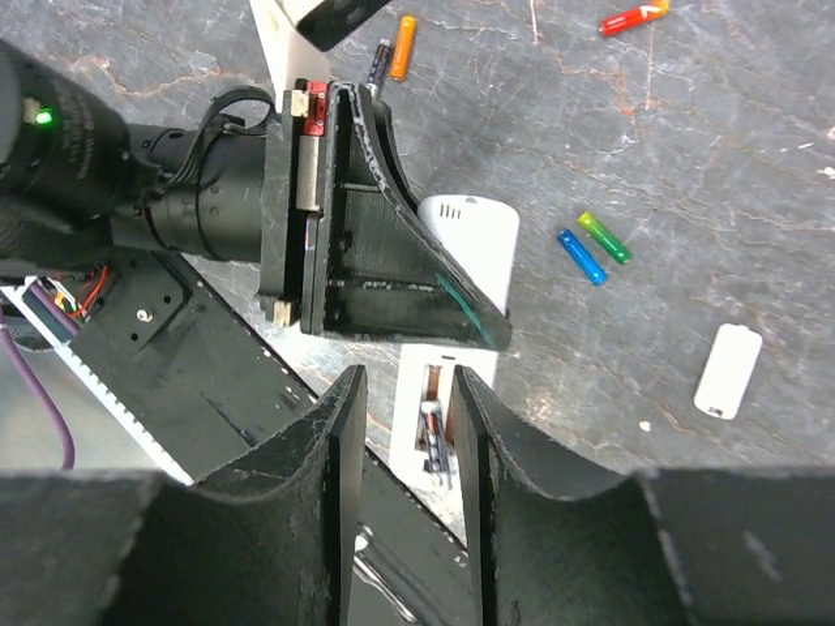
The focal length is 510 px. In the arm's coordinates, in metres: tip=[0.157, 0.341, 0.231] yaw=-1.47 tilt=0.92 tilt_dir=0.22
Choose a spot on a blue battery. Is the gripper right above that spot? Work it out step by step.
Blue battery: pixel (576, 248)
Spot straight below the gripper: (455, 347)
Offset right in the image: about 0.082 m
Offset up in the image: about 0.067 m
Image right, in the arm's axes = (cos(yaw), sin(yaw)) = (cos(-1.47), sin(-1.47)) = (0.101, -0.995)
Image up, in the arm's axes = (-sin(yaw), cos(yaw)) = (0.995, 0.101)
Move = offset right * image right + offset up * image up = 0.082 * (0.101, -0.995) + 0.067 * (0.995, 0.101) = (0.075, -0.075) m
New position = tip + move = (0.157, 0.341) + (0.075, -0.075) = (0.232, 0.266) m
Length of the move = sqrt(0.075^2 + (-0.075)^2) = 0.106 m
Lined up (within 0.02 m)? 0.106 >= 0.02, so no
